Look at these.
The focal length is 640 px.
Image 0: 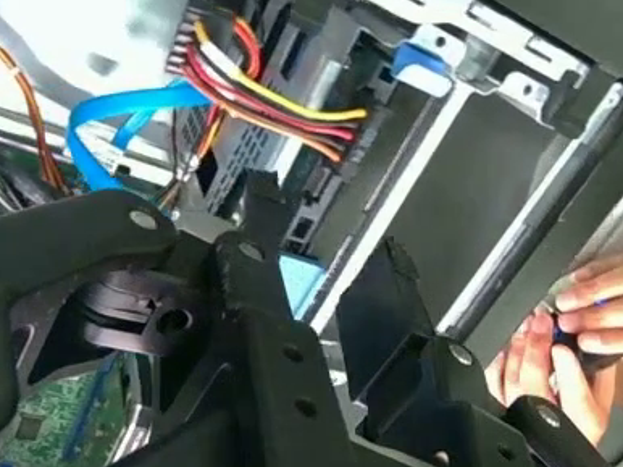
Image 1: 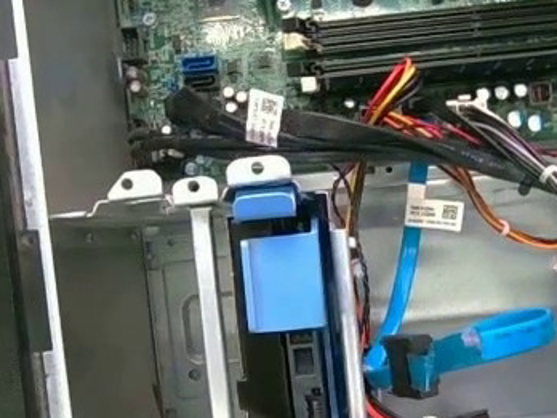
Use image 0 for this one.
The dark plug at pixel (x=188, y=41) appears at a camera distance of 19 cm.
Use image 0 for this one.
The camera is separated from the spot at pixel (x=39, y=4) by 29 cm.
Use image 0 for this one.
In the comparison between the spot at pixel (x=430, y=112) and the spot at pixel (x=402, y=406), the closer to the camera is the spot at pixel (x=402, y=406).
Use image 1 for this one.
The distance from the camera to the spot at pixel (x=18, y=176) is 17 cm.
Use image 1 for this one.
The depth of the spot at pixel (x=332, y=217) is 19 cm.
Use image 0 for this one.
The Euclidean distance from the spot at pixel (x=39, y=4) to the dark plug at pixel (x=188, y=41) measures 14 cm.
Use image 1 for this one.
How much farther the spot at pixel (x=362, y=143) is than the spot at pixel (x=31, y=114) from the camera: 7 cm.
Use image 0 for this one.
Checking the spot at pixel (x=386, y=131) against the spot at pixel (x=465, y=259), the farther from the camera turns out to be the spot at pixel (x=465, y=259).
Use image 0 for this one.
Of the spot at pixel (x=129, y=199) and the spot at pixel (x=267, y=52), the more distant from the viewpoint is the spot at pixel (x=267, y=52).
